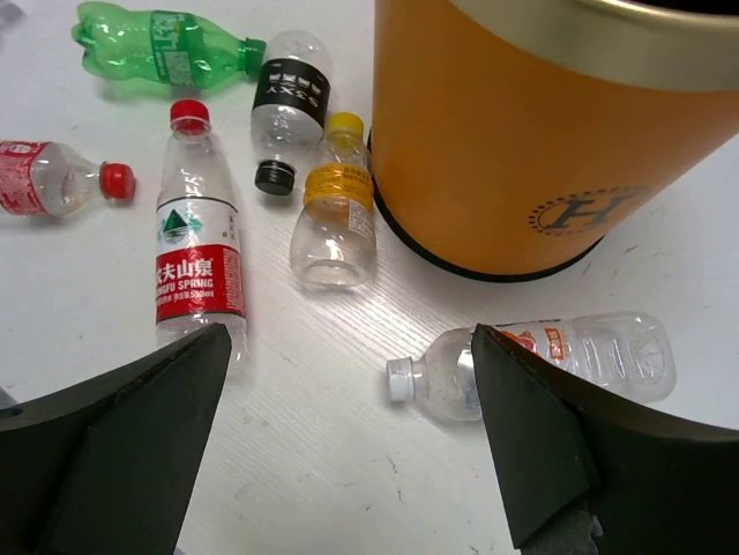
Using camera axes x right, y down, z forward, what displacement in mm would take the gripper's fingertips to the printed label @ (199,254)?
(-117, -38, 176)
